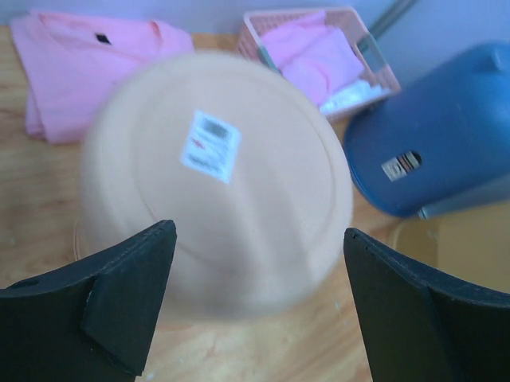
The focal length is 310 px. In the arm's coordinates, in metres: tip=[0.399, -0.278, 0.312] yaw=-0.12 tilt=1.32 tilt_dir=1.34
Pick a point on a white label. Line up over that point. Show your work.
White label: pixel (209, 153)
Where the gripper would land: (227, 251)
Offset right in the picture ≈ -0.018 m
Offset up in the picture ≈ 0.063 m
Picture right, in the arm's axes = (cos(yaw), sin(yaw)) = (cos(-0.12), sin(-0.12)) = (0.993, -0.120)
Picture up, in the arm's axes = (-sin(yaw), cos(yaw)) = (0.120, 0.993)
Move = offset right × picture right + offset up × picture up = -0.018 × (0.993, -0.120) + 0.063 × (0.120, 0.993) = (-0.010, 0.065) m
Goal = tip + move = (0.399, -0.278) + (-0.010, 0.065) = (0.389, -0.213) m
Length of the move = √((-0.010)² + 0.065²) = 0.066 m
Lined up already (within 0.02 m)? 0.066 ≥ 0.02, so no
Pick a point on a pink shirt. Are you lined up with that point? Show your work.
Pink shirt: pixel (76, 57)
Where the gripper would land: (227, 251)
Offset right in the picture ≈ -0.165 m
Offset up in the picture ≈ 0.291 m
Picture right, in the arm's axes = (cos(yaw), sin(yaw)) = (cos(-0.12), sin(-0.12)) = (0.993, -0.120)
Picture up, in the arm's axes = (-sin(yaw), cos(yaw)) = (0.120, 0.993)
Move = offset right × picture right + offset up × picture up = -0.165 × (0.993, -0.120) + 0.291 × (0.120, 0.993) = (-0.129, 0.309) m
Goal = tip + move = (0.399, -0.278) + (-0.129, 0.309) = (0.270, 0.031) m
Length of the move = √((-0.129)² + 0.309²) = 0.335 m
Lined up (within 0.02 m)? 0.335 ≥ 0.02, so no
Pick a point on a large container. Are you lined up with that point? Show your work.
Large container: pixel (434, 142)
Where the gripper would land: (227, 251)
Offset right in the picture ≈ 0.347 m
Offset up in the picture ≈ 0.230 m
Picture right, in the arm's axes = (cos(yaw), sin(yaw)) = (cos(-0.12), sin(-0.12)) = (0.993, -0.120)
Picture up, in the arm's axes = (-sin(yaw), cos(yaw)) = (0.120, 0.993)
Move = offset right × picture right + offset up × picture up = 0.347 × (0.993, -0.120) + 0.230 × (0.120, 0.993) = (0.372, 0.187) m
Goal = tip + move = (0.399, -0.278) + (0.372, 0.187) = (0.771, -0.091) m
Length of the move = √(0.372² + 0.187²) = 0.416 m
Lined up (within 0.02 m)? 0.416 ≥ 0.02, so no
